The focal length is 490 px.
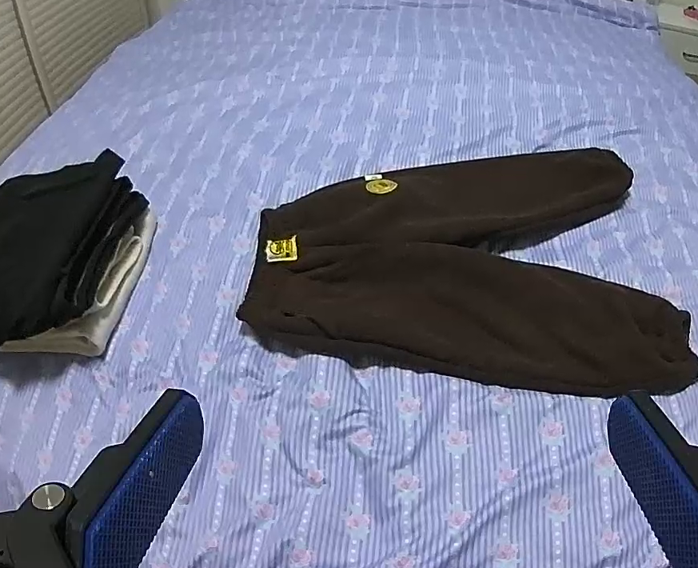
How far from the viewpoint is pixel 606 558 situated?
376 mm

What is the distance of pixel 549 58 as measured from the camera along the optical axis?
104.4 cm

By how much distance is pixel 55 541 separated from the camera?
0.064 meters

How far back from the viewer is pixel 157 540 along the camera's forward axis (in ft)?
1.412

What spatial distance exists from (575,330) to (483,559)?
0.273m

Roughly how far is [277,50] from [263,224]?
2.291ft

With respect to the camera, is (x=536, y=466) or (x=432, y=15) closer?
(x=536, y=466)

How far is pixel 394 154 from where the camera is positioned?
0.784 metres

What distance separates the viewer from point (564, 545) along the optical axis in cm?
39.7

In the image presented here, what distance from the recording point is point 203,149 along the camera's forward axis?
2.794 ft

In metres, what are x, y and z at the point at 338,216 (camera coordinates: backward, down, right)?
(-0.644, -0.087, -0.014)

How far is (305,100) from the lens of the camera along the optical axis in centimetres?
93.3

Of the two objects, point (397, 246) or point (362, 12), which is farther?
point (362, 12)

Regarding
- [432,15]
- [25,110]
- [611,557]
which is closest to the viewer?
[611,557]

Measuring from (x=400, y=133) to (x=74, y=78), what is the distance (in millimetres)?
1889

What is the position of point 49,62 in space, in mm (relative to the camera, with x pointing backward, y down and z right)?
(-1731, -924, -1339)

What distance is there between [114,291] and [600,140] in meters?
0.825

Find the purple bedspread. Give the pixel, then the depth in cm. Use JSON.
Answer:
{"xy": [412, 71], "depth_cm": 98.5}
